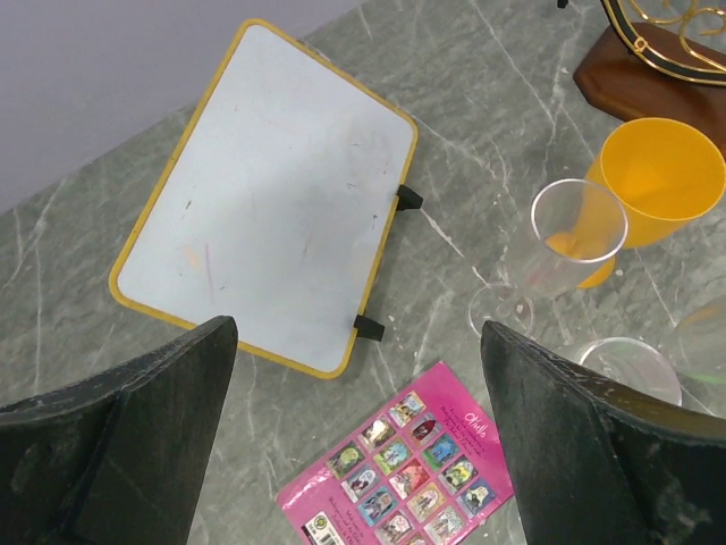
What's the approach distance from the fingertips to the booklet? -> 37 millimeters
Which way should I jog the tool to line it up with the booklet, left or right? -> right
